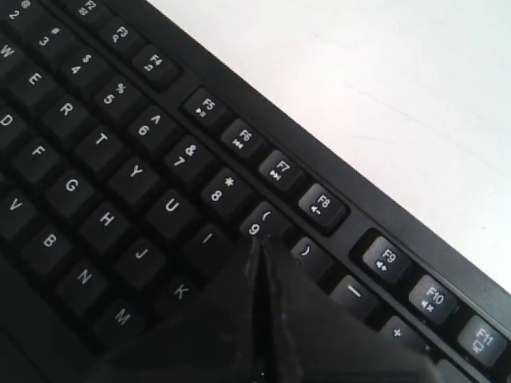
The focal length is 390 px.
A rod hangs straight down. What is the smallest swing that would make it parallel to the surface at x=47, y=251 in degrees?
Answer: 90
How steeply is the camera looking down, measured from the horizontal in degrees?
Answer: 77
